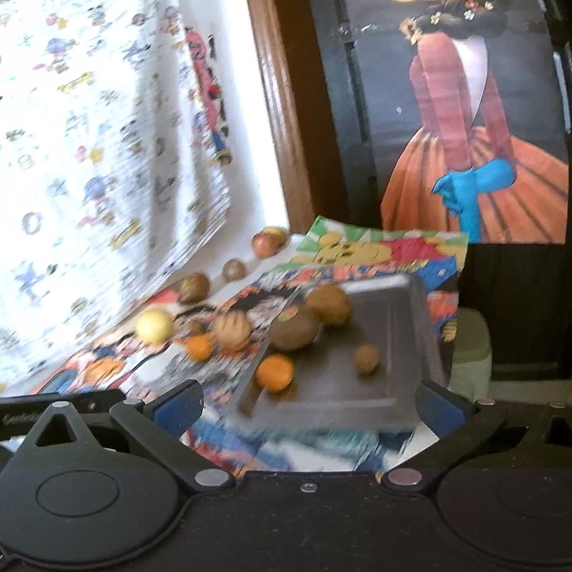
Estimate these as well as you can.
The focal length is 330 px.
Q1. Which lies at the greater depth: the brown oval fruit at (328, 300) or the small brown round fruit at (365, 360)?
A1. The brown oval fruit.

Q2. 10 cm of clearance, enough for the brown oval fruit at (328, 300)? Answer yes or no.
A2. Yes.

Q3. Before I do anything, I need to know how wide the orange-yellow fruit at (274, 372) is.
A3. Roughly 3.7 cm.

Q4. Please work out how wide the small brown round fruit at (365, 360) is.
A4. Roughly 2.7 cm.

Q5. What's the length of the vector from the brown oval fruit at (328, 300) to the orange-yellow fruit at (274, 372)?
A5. Roughly 12.1 cm.

